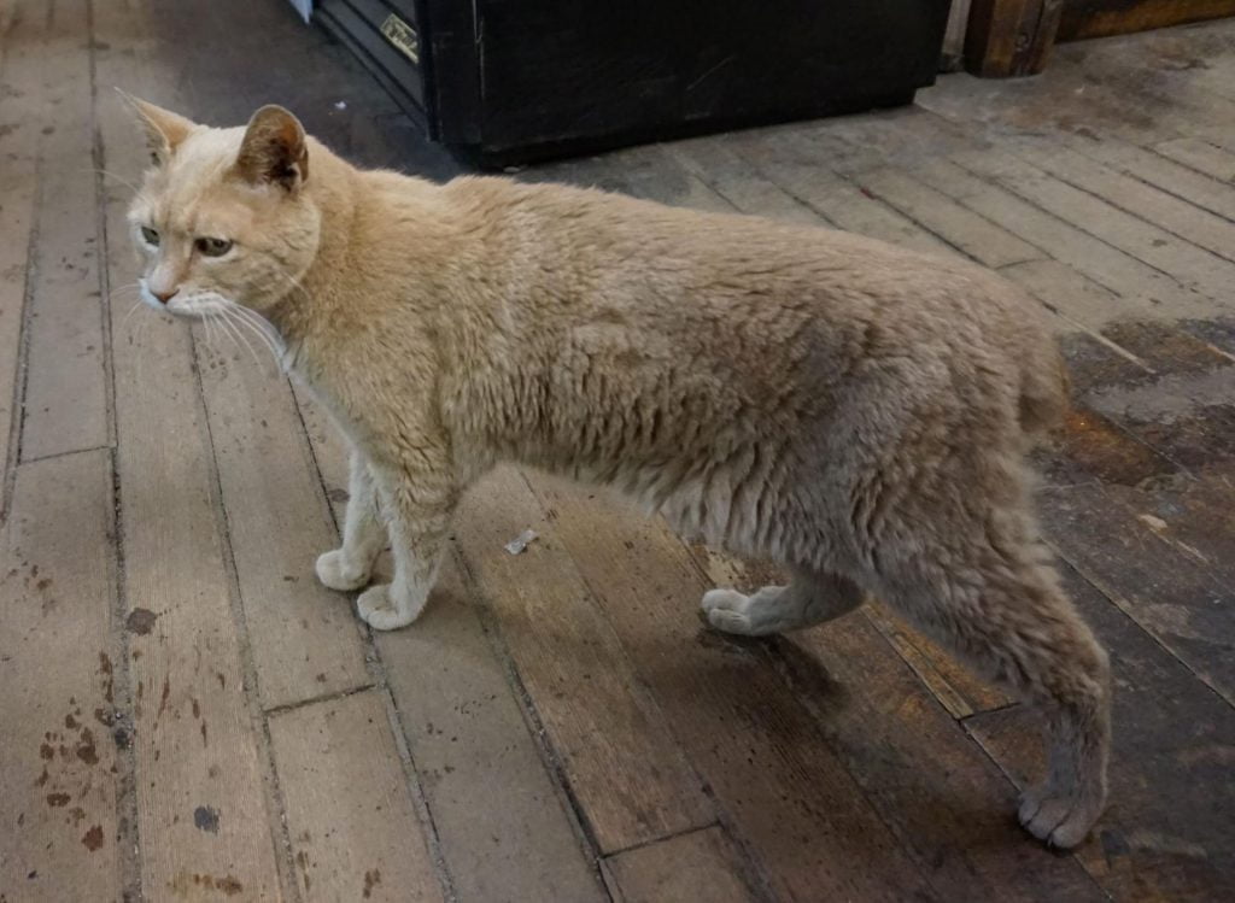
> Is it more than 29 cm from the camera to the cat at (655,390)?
Yes.
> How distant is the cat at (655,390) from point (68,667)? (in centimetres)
32.7
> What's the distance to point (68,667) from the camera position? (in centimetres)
74.8
